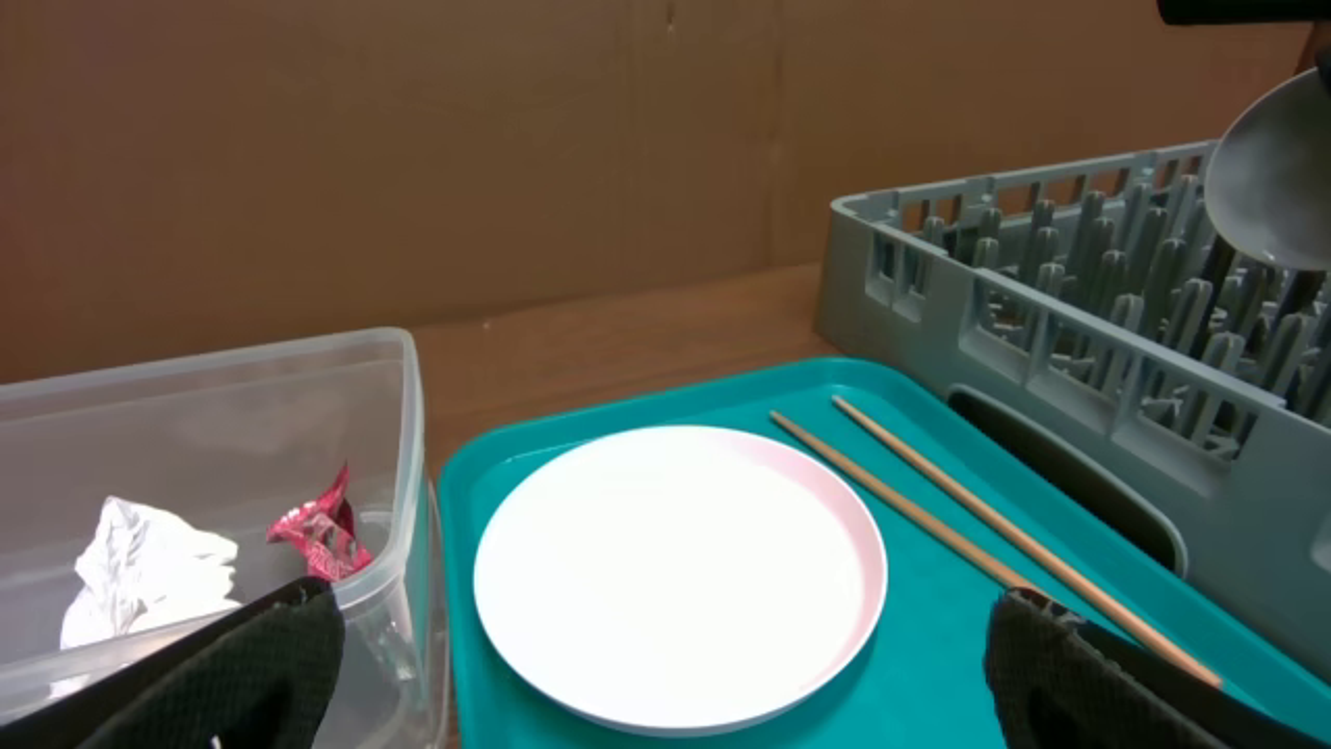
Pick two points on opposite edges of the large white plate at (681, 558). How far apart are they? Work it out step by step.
True span ≈ 17.8 cm
Edge pixels: (475, 581), (884, 581)
Span in pixels = 884 - 475 = 409 px
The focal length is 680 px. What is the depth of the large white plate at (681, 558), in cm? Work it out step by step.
Depth = focal length · true span / span in pixels = 680 · 17.8 / 409 = 29.6 cm
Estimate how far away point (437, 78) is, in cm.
50.7
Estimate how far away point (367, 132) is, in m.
0.509
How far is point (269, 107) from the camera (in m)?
0.484
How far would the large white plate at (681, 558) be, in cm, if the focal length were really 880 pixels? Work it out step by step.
Depth = focal length · true span / span in pixels = 880 · 17.8 / 409 = 38.3 cm
